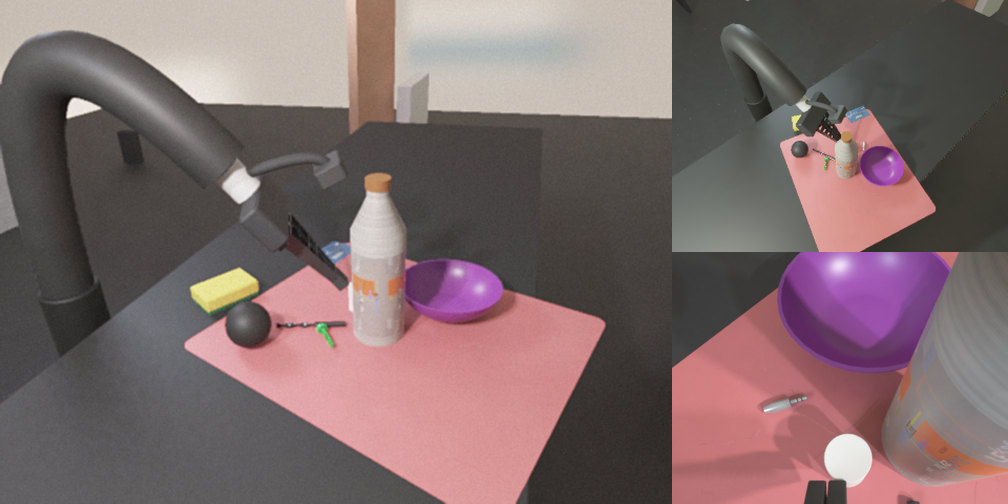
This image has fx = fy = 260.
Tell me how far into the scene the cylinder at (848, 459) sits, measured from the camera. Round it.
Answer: Approximately 15 centimeters.
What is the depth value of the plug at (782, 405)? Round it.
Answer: Approximately 20 centimeters.
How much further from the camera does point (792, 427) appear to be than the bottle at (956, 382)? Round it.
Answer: Approximately 13 centimeters.
